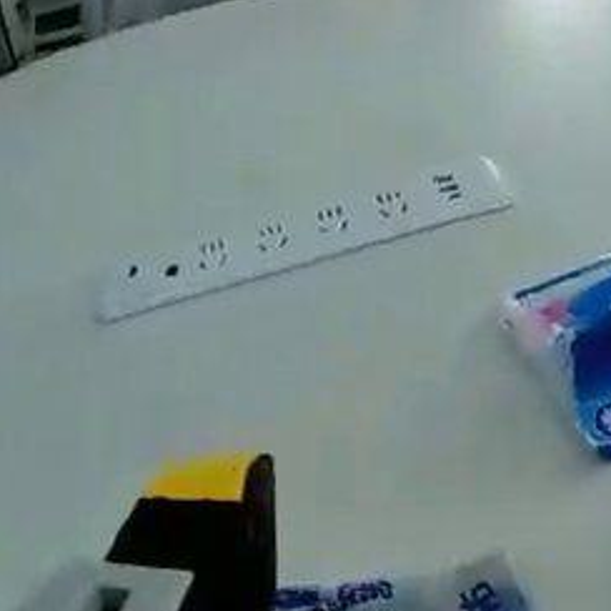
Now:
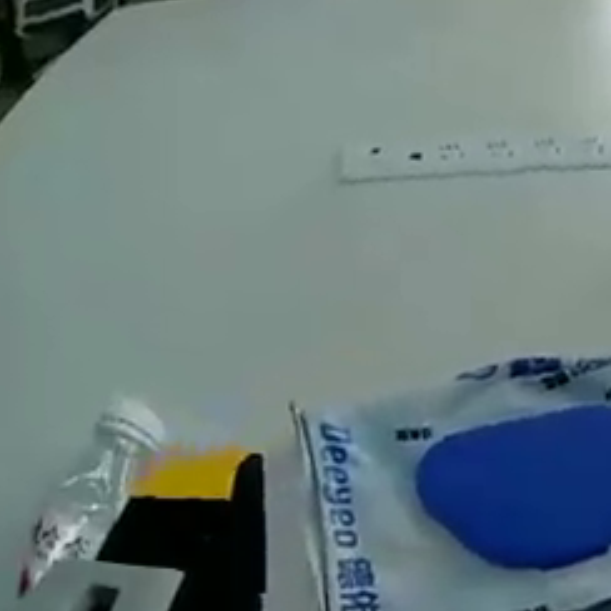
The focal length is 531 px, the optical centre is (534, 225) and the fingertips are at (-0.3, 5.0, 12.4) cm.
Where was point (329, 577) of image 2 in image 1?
out of view
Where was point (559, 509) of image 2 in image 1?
out of view
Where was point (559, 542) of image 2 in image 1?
out of view
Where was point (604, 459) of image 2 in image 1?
out of view
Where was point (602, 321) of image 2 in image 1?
[394, 493]
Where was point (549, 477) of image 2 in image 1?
out of view
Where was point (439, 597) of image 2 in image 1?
out of view
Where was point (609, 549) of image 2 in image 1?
out of view
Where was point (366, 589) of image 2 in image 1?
out of view
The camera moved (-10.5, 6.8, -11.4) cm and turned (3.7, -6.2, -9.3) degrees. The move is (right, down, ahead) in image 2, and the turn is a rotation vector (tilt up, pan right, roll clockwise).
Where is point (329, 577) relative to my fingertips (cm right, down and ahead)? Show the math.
In image 1: out of view, so can't triangulate
Depth ~ 16.4 cm
Right of the camera ~ -8.1 cm
Down from the camera ~ 13.9 cm
Offset = (right, down, depth) - fingertips = (-8.1, 13.9, 16.4) - (-0.3, 5.0, 12.4) = (-7.8, 8.9, 4.0) cm
Would the fingertips close on that exact spot? no
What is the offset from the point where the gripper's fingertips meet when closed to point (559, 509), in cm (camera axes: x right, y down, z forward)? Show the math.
In image 1: out of view, so can't triangulate
Depth ~ 20.6 cm
Right of the camera ~ 1.1 cm
Down from the camera ~ 12.3 cm
Offset = (right, down, depth) - fingertips = (1.1, 12.3, 20.6) - (-0.3, 5.0, 12.4) = (1.4, 7.3, 8.2) cm
Would the fingertips close on that exact spot? no
